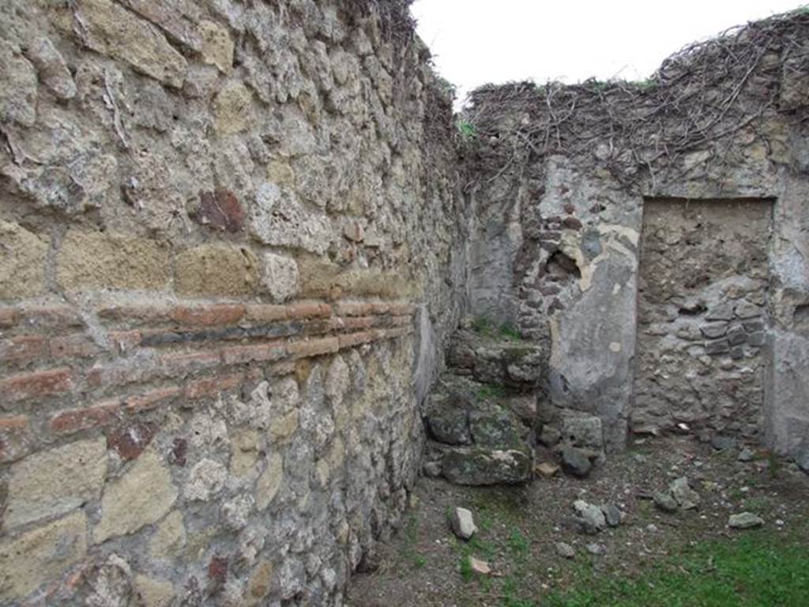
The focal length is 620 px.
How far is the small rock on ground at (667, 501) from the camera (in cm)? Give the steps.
Endpoints: (653, 502), (677, 502)
Physical size ~ 16.8 cm
Size in pixels = 677 - 653 = 24 px
Depth = focal length * physical size / size in pixels = 620 * 16.8 / 24 = 434.0 cm
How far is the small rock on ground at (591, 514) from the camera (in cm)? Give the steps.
Endpoints: (589, 502), (589, 533)
Physical size ~ 19.8 cm
Size in pixels = 533 - 502 = 31 px
Depth = focal length * physical size / size in pixels = 620 * 19.8 / 31 = 396.0 cm
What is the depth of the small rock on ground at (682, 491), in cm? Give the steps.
Endpoints: (674, 479), (694, 508)
Physical size ~ 25.2 cm
Size in pixels = sqrt((694 - 674)**2 + (508 - 479)**2) = 35 px
Depth = focal length * physical size / size in pixels = 620 * 25.2 / 35 = 446.4 cm
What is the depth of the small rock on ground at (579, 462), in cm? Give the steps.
Endpoints: (561, 462), (593, 462)
Physical size ~ 24.4 cm
Size in pixels = 593 - 561 = 32 px
Depth = focal length * physical size / size in pixels = 620 * 24.4 / 32 = 472.8 cm
